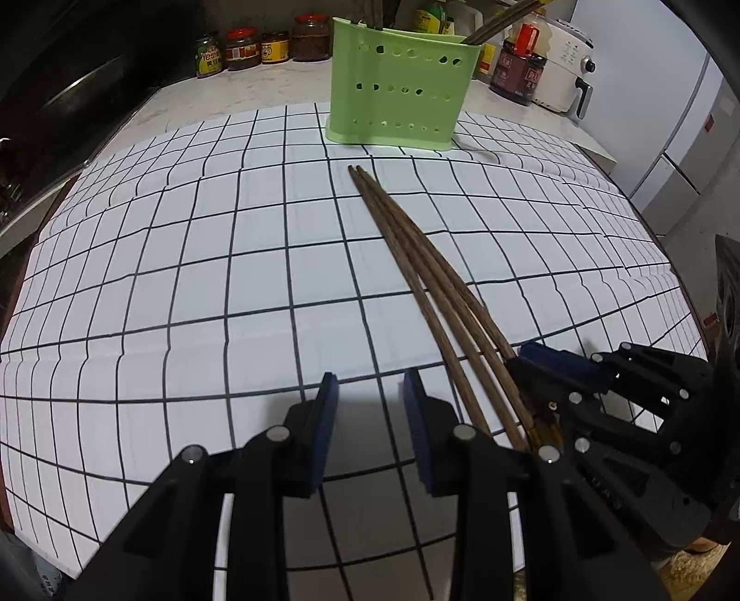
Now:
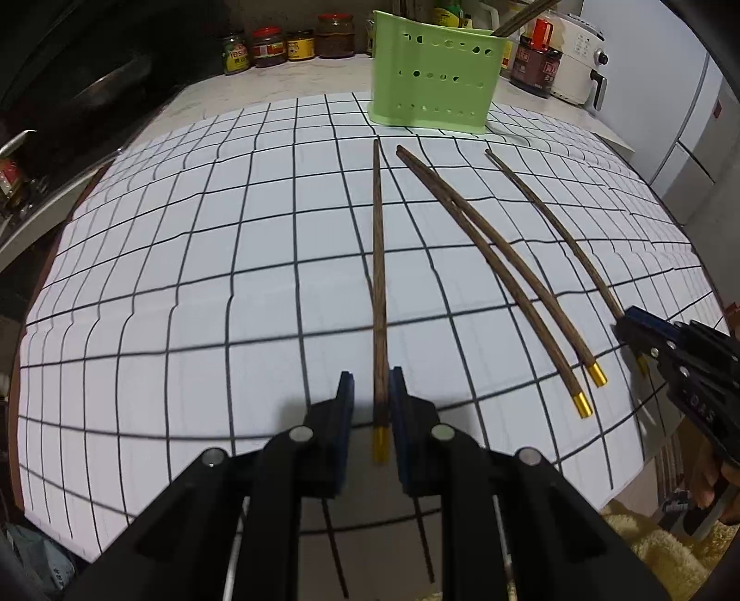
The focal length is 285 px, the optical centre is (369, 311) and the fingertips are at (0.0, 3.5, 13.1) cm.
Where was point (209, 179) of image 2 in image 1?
[157, 208]
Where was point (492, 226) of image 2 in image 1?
[449, 264]
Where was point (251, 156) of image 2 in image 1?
[198, 185]
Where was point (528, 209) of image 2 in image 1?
[487, 242]
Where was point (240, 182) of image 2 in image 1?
[185, 215]
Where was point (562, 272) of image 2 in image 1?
[517, 318]
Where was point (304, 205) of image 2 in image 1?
[248, 244]
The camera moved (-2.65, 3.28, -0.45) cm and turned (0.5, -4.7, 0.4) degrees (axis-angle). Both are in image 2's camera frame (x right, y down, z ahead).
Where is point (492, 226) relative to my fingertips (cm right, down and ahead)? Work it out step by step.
Match in image 1: (449, 264)
Lens distortion: too large to triangulate
Depth by eye ≈ 18.7 cm
Right of the camera ≈ 8.9 cm
Down from the camera ≈ -6.2 cm
From the fingertips = (right, down, depth) - fingertips = (8.9, -6.2, 18.7) - (0.0, 3.5, 13.1) = (8.9, -9.7, 5.6) cm
Between the fingers? no
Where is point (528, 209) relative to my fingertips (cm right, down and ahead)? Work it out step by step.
Match in image 1: (487, 242)
Lens distortion: too large to triangulate
Depth by eye ≈ 20.3 cm
Right of the camera ≈ 13.5 cm
Down from the camera ≈ -8.7 cm
From the fingertips = (right, down, depth) - fingertips = (13.5, -8.7, 20.3) - (0.0, 3.5, 13.1) = (13.5, -12.2, 7.2) cm
Between the fingers? no
